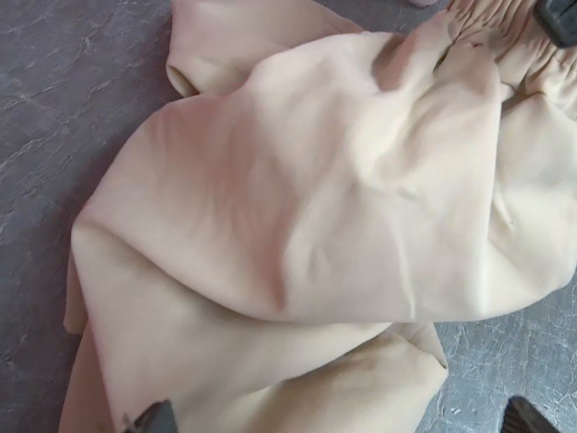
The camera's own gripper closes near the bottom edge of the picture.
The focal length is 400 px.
To aim the arm at the gathered waistband at (x=574, y=74), jog it 96 millimeters right and 56 millimeters up.
For the fingertips to be even with the gathered waistband at (x=574, y=74), the arm must advance 99 millimeters.
